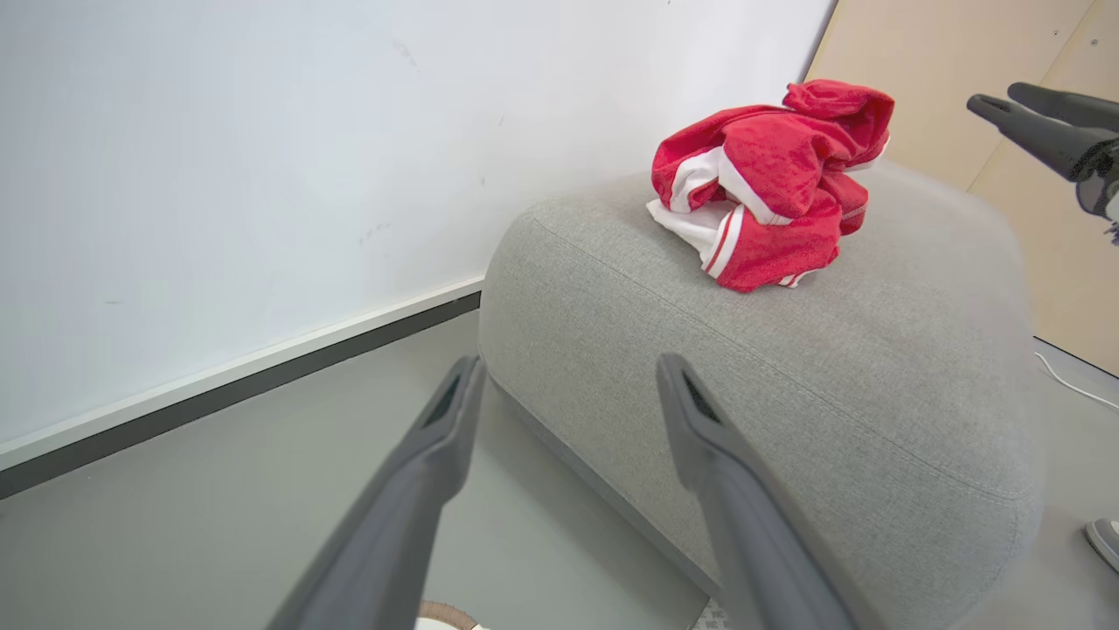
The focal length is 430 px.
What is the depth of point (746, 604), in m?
0.066
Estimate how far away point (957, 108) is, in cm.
102.8
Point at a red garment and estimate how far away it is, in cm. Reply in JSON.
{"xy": [747, 169], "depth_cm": 35.3}
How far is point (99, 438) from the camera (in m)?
0.481
